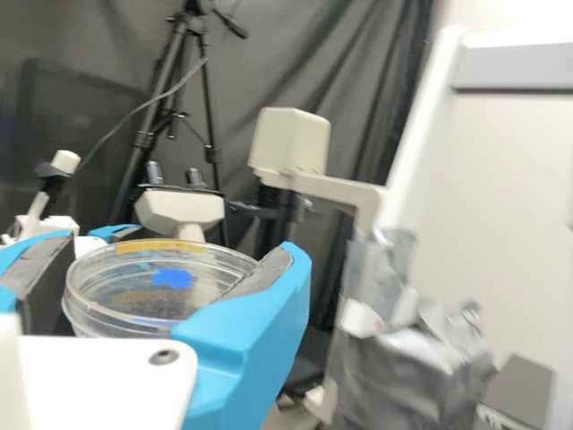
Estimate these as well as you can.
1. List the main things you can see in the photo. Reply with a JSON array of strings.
["clear round dish", "blue and grey gripper fingers", "black tripod", "dark curtain", "white equipment", "crumpled grey plastic or foil-like material"]
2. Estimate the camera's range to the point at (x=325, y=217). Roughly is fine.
122 cm
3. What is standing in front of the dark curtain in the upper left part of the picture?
It is a black tripod.
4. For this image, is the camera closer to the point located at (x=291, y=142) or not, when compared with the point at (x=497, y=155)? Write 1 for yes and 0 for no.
1
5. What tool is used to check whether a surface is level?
A spirit level
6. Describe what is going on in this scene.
A gripper with blue fingers is holding a clear round dish that has a blue patch showing in it. Behind it are white pieces of equipment and a black tripod in front of a dark curtain. A white surface and some crumpled silvery grey material are on the right.
